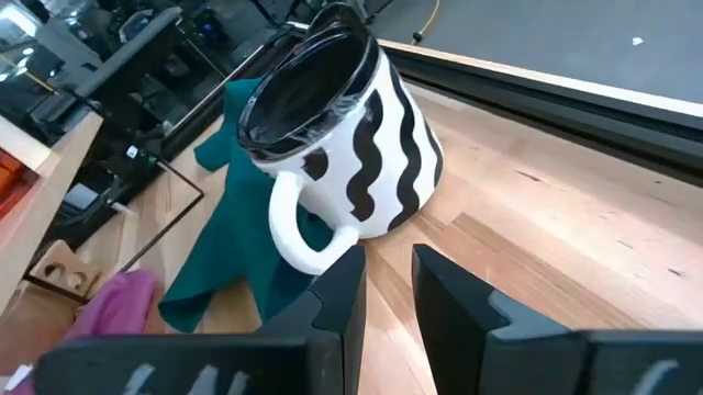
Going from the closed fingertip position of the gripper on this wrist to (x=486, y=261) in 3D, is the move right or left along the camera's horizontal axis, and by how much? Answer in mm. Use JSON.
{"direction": "right", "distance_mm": 58}

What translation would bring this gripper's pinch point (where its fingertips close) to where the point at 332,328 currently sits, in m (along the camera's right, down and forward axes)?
(-0.015, 0.003, -0.050)

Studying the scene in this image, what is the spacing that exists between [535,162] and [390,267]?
0.11 m

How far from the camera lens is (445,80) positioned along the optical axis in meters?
0.29

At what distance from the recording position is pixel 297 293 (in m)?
0.24

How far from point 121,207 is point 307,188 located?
0.55 m

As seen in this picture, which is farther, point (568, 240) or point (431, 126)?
point (431, 126)

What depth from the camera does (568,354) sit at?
3.9 cm

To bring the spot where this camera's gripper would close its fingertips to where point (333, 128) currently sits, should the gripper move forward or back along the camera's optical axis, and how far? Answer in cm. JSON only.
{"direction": "forward", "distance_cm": 7.2}

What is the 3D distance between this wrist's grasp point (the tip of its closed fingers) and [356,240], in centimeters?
12.4

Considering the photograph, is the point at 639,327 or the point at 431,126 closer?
the point at 639,327

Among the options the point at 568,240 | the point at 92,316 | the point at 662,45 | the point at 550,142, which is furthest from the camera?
the point at 662,45

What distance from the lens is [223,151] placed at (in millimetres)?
471

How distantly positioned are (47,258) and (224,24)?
3.93 meters

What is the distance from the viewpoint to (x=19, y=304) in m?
0.40

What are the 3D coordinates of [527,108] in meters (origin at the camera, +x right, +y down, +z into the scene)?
(0.108, -0.057, 0.227)

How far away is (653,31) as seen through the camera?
1.31 metres

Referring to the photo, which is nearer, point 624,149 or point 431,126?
point 624,149

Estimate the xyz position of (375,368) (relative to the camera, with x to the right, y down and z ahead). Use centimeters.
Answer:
(0.9, 9.0, 18.8)

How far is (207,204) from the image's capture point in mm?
434

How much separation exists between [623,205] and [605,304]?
5.1 centimetres

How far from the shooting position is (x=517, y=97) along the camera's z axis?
234 millimetres

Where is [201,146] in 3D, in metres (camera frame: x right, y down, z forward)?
(-0.215, -0.070, 0.485)

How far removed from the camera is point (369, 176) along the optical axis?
0.20 m

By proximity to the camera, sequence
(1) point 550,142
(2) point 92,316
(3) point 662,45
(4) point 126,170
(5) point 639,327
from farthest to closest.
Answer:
(3) point 662,45 > (4) point 126,170 > (2) point 92,316 > (1) point 550,142 > (5) point 639,327

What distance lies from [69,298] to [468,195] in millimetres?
501

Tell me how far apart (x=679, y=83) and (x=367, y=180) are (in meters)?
1.43
